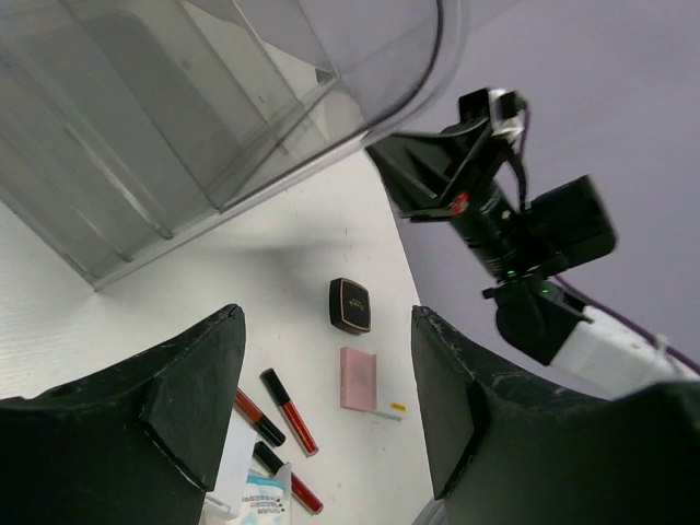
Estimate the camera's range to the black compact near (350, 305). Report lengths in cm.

Around 56.1 centimeters.

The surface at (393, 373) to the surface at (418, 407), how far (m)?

About 0.079 meters, straight-line.

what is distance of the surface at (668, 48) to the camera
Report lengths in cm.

Maybe 59.1 centimeters.

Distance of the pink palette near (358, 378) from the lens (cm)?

54.6 centimeters or so.

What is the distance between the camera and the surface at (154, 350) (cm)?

About 10.0 centimeters.

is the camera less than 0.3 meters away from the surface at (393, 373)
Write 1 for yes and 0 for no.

0

